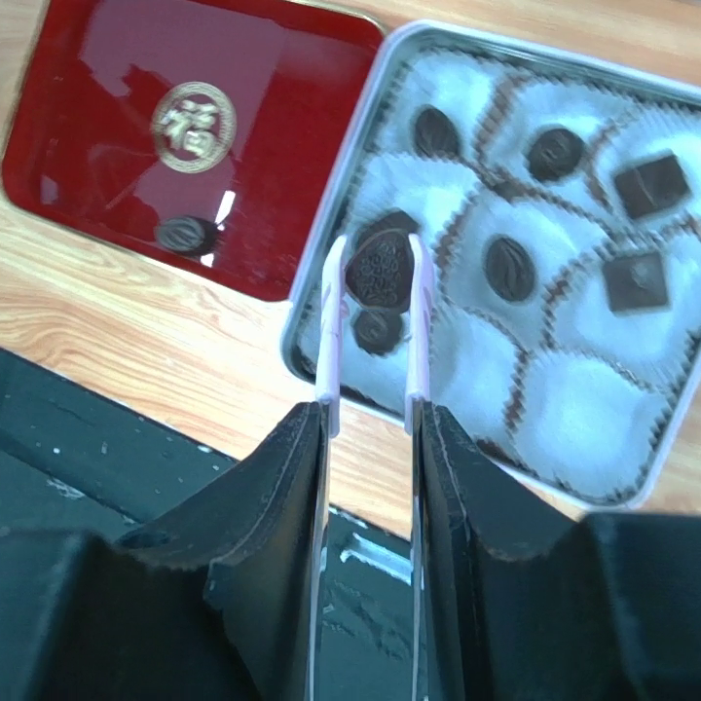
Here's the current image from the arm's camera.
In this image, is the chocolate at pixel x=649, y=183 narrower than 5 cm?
Yep.

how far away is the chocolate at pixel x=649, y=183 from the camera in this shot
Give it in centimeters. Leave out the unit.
29.2

